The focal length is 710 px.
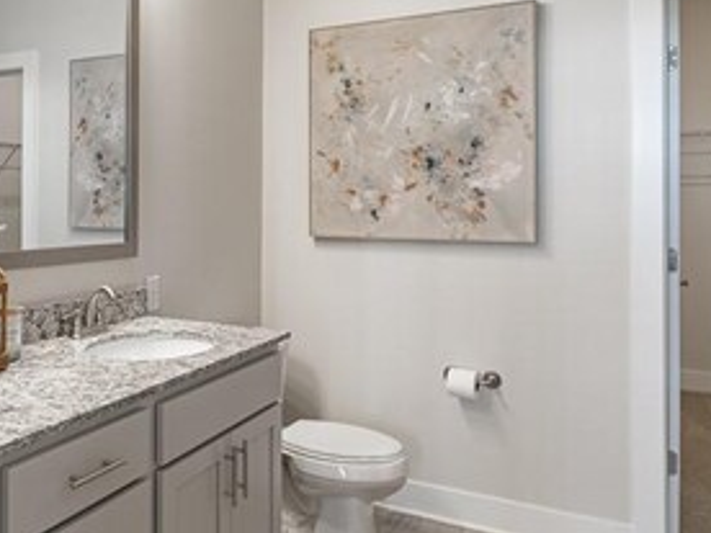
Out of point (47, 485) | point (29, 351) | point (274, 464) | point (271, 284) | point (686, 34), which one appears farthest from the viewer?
point (686, 34)

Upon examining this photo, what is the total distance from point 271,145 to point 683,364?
10.4 ft

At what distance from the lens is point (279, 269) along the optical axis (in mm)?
3127

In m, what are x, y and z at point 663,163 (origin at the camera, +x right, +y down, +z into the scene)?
(0.98, -0.35, 2.61)

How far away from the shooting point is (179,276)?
249 centimetres

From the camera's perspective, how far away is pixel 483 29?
274cm

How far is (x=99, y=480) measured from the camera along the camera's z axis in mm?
1296

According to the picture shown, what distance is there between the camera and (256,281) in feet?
10.1

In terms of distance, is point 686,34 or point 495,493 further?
point 686,34

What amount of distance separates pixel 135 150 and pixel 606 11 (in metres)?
1.70

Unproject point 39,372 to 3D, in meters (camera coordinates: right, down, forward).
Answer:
(-0.71, 0.24, 1.50)

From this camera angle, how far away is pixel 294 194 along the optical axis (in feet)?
10.1

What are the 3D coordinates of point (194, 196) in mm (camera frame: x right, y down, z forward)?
(-606, -259, 2565)

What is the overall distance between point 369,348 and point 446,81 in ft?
3.63

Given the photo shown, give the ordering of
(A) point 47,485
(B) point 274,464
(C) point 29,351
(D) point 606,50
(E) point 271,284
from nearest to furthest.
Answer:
1. (A) point 47,485
2. (C) point 29,351
3. (B) point 274,464
4. (D) point 606,50
5. (E) point 271,284

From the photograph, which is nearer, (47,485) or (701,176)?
(47,485)

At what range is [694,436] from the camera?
4127mm

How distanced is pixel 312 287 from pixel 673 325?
1297mm

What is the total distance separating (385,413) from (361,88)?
1319 mm

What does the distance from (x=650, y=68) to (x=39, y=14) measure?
1982mm

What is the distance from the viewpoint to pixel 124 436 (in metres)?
1.38

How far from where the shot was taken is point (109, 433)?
133 cm

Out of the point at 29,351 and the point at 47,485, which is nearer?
the point at 47,485
